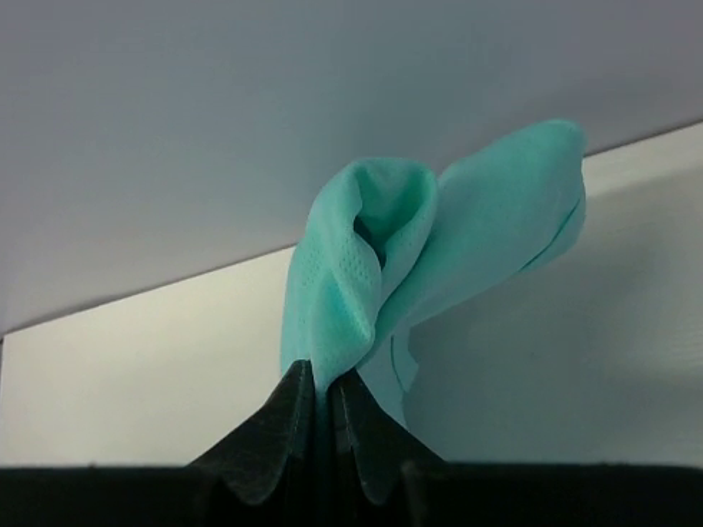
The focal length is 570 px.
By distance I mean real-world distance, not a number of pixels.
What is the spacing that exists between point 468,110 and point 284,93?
0.247 feet

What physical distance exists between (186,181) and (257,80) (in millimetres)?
92

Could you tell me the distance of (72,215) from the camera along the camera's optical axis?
30.4 centimetres

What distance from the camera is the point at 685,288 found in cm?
23.5

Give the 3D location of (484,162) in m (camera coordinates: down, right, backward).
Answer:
(-0.028, 0.038, -0.164)

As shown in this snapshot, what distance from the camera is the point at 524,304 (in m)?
0.275

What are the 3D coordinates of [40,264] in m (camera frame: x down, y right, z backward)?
(0.000, -0.221, -0.389)

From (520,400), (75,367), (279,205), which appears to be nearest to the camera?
(520,400)

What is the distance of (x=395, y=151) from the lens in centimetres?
26.1

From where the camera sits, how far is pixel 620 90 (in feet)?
0.735

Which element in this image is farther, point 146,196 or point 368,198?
point 146,196

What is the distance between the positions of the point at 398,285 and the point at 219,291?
0.303 m

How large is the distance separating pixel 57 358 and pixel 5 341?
153mm

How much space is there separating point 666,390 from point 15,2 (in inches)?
10.37

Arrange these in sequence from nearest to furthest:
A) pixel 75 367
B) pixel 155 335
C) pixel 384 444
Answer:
pixel 384 444, pixel 155 335, pixel 75 367

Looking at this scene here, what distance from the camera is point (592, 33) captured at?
0.620ft

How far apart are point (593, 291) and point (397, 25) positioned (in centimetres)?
15.1

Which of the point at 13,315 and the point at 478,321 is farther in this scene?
the point at 13,315

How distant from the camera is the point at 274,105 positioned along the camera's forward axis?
21.2 cm

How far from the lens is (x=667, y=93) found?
227 mm

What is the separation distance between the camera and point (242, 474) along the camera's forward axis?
72mm

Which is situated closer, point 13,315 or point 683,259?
point 683,259

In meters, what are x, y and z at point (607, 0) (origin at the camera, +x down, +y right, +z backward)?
(-0.078, 0.076, -0.174)
